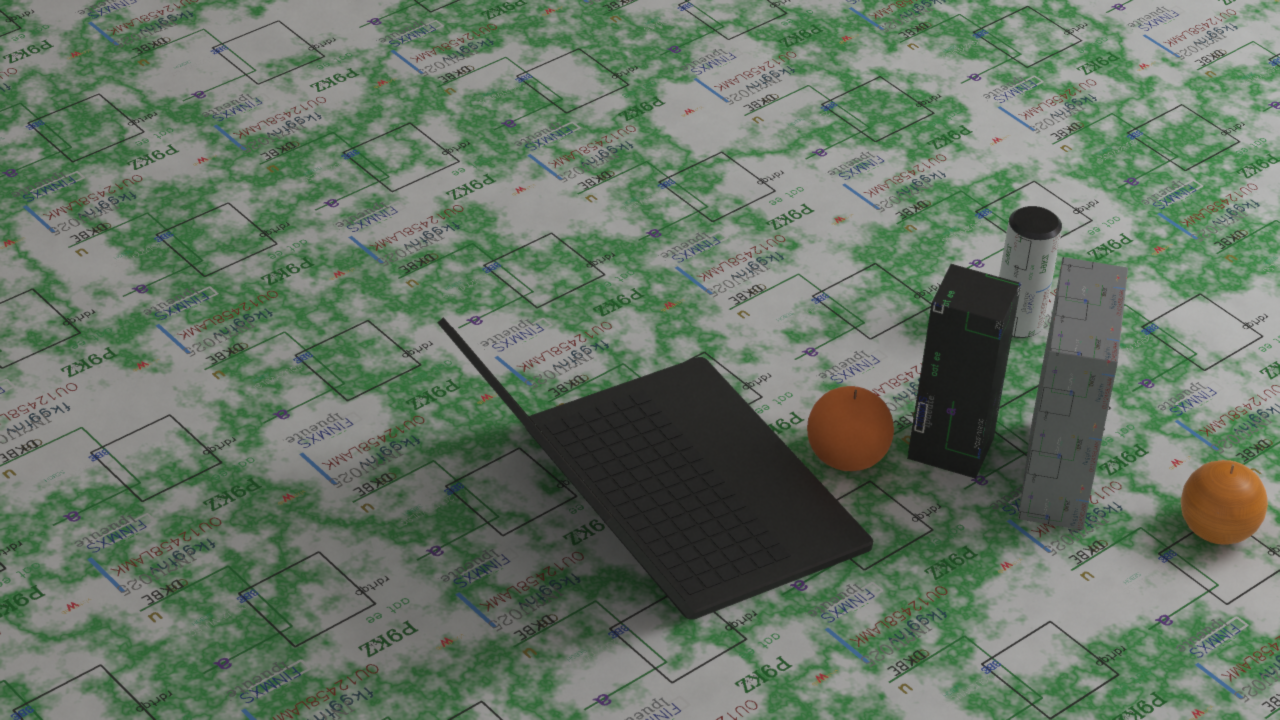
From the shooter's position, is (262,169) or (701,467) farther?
(262,169)

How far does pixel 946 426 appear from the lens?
10.218 ft

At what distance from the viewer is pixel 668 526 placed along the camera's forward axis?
304.4 cm

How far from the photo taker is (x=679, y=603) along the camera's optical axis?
2941 millimetres

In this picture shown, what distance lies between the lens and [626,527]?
119.73 inches

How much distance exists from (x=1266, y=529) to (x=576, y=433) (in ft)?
2.178

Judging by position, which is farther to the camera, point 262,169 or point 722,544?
point 262,169

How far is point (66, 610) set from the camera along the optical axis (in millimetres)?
2929

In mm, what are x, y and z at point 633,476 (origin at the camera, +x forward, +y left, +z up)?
(3095, 6, -110)

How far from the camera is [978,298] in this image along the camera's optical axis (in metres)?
3.039

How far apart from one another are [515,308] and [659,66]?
0.460 m

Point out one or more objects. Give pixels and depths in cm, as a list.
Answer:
- laptop (692,484): 309.1 cm

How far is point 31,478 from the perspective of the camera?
3.058 metres

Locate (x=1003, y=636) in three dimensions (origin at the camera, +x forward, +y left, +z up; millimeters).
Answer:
(2980, -331, -252)

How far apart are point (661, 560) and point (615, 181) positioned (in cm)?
59.3

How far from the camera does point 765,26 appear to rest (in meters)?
3.707

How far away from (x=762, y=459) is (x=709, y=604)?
208mm

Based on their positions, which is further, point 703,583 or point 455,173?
point 455,173
